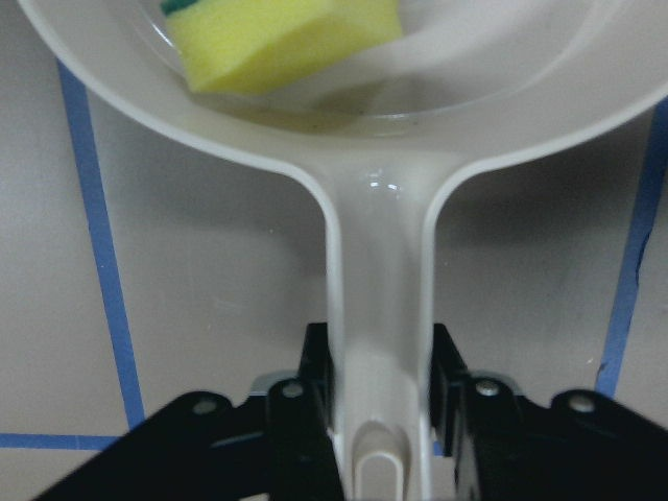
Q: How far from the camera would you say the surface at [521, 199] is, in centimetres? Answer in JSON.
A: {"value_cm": 21.0}
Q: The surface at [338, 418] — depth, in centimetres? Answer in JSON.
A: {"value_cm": 15.1}
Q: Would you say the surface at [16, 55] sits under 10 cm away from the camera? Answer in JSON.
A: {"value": false}
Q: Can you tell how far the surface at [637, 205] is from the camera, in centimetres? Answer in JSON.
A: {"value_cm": 20.8}
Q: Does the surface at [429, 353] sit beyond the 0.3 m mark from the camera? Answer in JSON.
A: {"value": false}
